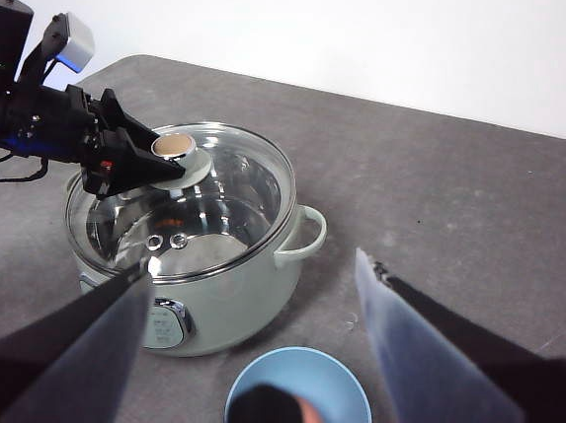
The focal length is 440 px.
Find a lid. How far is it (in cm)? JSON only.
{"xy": [194, 230], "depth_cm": 58.1}
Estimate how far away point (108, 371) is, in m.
0.098
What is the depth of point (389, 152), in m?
0.721
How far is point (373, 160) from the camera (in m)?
0.708
